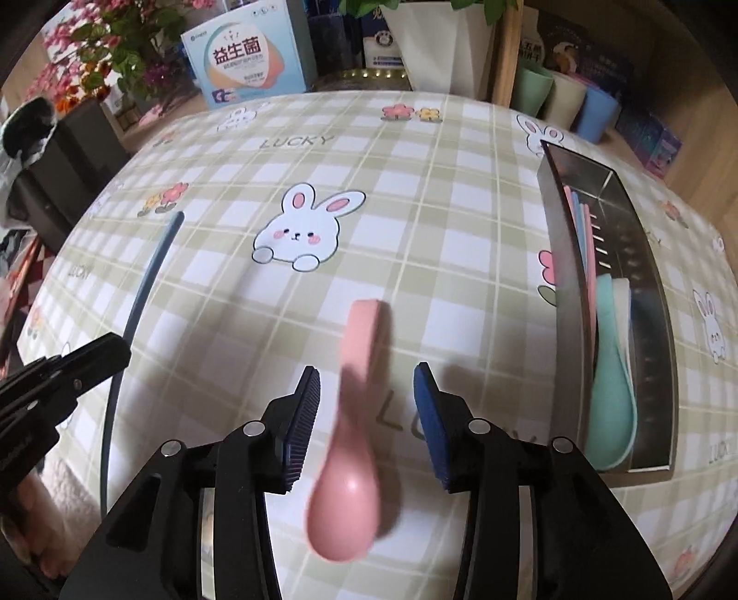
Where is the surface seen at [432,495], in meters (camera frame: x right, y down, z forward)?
(0.036, 0.099, 0.122)

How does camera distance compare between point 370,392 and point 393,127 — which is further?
point 393,127

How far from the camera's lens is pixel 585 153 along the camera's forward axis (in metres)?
0.259

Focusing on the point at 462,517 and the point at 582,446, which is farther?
the point at 462,517

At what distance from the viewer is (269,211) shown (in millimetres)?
230

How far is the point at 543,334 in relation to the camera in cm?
15.8

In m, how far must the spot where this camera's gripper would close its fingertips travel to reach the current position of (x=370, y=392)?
0.026

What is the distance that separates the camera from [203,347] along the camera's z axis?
0.173 metres

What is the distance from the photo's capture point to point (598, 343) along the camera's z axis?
0.134m

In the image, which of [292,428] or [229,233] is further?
[229,233]

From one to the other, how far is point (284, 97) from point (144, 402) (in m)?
0.490

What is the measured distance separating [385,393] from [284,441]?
8.6cm

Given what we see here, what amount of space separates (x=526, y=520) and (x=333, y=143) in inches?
14.44

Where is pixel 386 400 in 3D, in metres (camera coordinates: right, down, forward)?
(0.012, 0.051, 0.150)

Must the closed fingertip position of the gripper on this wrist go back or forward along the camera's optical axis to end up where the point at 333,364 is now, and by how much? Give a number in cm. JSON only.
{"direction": "forward", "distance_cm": 3.3}

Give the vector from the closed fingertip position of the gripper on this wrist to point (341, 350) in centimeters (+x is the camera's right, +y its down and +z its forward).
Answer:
(-1.4, -1.1, 3.4)

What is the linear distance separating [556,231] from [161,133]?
2.355 feet

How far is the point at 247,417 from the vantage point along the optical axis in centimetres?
15.0

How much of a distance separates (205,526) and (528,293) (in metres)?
0.261

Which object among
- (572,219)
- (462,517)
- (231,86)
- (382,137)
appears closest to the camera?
(462,517)

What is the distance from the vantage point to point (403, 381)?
0.154 metres

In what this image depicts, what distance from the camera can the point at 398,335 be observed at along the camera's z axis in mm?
167

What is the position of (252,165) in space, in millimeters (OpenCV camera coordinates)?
(-124, -156, 272)

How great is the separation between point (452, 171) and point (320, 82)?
43.8 centimetres

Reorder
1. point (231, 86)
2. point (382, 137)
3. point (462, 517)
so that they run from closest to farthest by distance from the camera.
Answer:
point (462, 517), point (382, 137), point (231, 86)

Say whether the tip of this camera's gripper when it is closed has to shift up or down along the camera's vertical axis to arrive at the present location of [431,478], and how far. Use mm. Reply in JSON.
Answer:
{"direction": "down", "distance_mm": 53}

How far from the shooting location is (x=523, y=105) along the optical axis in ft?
0.993
